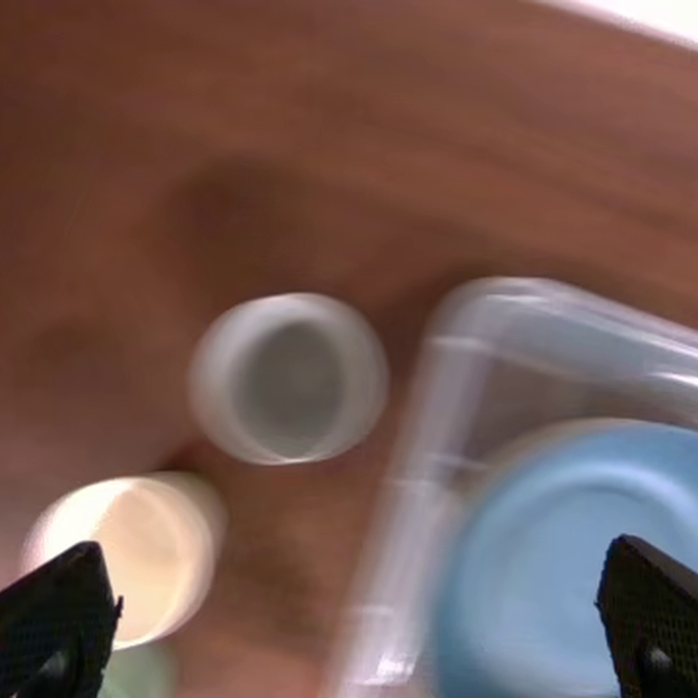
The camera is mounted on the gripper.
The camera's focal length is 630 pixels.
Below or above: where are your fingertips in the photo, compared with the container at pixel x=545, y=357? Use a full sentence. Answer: The fingertips appear below the container at pixel x=545, y=357 in the photo.
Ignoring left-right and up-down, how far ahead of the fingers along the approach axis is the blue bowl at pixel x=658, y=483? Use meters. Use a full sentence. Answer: The gripper's remaining advance to be level with the blue bowl at pixel x=658, y=483 is 0.196 meters.
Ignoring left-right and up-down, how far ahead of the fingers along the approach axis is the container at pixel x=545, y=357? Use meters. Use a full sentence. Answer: The gripper's remaining advance to be level with the container at pixel x=545, y=357 is 0.267 meters.
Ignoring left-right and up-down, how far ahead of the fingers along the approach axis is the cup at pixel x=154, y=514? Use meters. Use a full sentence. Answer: The gripper's remaining advance to be level with the cup at pixel x=154, y=514 is 0.195 meters.
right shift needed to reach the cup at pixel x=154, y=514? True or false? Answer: False
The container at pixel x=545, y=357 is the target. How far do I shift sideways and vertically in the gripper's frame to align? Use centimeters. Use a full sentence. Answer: Aligning the claw with the container at pixel x=545, y=357 in the end effector's frame takes 10.8 centimeters to the right and 9.8 centimeters down.
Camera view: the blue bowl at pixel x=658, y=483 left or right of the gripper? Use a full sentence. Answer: For alignment with the blue bowl at pixel x=658, y=483, the direction of travel is right.
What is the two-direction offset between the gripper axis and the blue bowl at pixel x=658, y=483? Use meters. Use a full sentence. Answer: Aligning the claw with the blue bowl at pixel x=658, y=483 in gripper coordinates takes 0.155 meters to the right and 0.137 meters down.
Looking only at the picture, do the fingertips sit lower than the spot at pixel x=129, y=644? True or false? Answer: False.
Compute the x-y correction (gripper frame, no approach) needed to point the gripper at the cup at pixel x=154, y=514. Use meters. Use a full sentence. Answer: The sideways and vertical offset from the gripper's axis to the cup at pixel x=154, y=514 is 0.114 meters to the left and 0.157 meters down.
